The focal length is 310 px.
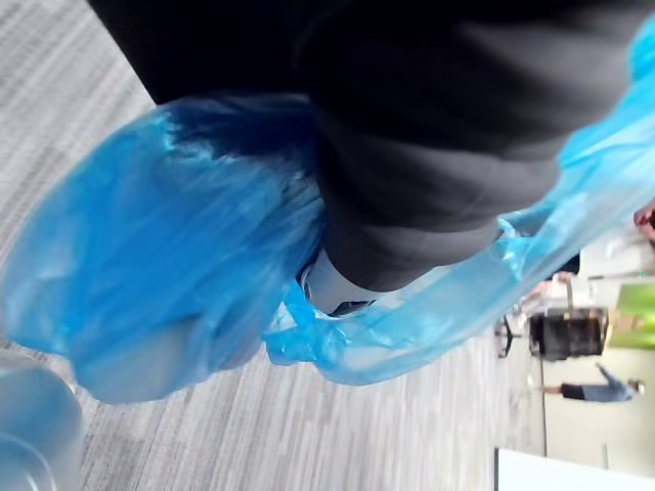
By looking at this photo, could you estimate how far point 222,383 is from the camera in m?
0.74

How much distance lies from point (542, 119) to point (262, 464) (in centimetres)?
98.5

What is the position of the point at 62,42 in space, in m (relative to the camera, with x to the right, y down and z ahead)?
(-0.472, -0.368, 0.529)

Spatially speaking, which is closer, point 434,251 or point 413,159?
point 413,159

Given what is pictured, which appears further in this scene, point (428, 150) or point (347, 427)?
point (347, 427)

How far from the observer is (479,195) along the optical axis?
0.07 metres

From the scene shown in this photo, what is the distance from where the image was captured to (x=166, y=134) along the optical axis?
0.375ft

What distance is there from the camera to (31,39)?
0.49 m

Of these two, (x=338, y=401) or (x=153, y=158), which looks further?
(x=338, y=401)

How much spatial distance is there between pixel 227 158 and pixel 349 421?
1.24 m

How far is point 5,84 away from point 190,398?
2.109 ft

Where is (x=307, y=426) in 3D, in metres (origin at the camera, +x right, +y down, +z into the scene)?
(-0.088, 0.533, 0.969)

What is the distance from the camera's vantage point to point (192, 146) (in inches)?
4.18

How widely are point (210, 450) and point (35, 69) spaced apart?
2.634ft

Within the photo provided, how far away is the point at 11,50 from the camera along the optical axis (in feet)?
1.55

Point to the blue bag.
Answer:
[154, 266]

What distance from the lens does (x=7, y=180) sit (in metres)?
0.46

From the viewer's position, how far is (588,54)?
0.05 m
